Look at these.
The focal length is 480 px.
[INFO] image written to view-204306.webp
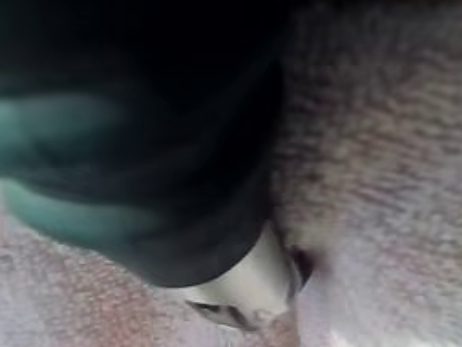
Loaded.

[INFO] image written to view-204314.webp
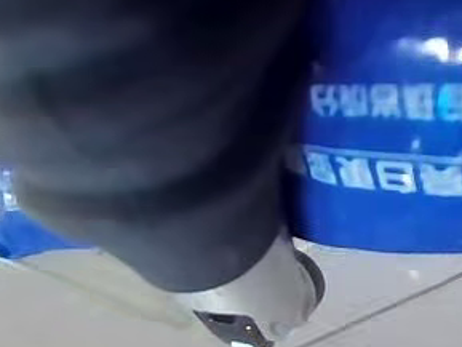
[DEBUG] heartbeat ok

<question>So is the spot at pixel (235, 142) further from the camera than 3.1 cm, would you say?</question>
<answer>Yes</answer>
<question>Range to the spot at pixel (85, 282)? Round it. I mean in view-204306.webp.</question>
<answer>10 cm</answer>
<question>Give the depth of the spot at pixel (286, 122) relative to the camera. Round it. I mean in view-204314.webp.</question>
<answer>7 cm</answer>
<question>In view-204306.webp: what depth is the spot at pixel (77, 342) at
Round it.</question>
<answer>10 cm</answer>
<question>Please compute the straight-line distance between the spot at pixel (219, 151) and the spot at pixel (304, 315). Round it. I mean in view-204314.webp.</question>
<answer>6 cm</answer>
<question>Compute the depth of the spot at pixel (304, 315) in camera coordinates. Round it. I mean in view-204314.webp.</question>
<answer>11 cm</answer>
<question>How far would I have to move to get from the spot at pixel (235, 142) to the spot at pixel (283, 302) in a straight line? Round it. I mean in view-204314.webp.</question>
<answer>5 cm</answer>
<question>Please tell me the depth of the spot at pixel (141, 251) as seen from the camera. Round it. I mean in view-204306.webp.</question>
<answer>7 cm</answer>
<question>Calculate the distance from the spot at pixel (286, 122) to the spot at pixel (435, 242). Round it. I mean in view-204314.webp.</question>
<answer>3 cm</answer>
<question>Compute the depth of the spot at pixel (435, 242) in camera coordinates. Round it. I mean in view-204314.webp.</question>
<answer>8 cm</answer>
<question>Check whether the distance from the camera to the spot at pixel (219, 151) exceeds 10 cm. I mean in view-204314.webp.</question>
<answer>No</answer>
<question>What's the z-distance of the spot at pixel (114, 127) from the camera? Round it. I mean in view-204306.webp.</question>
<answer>6 cm</answer>
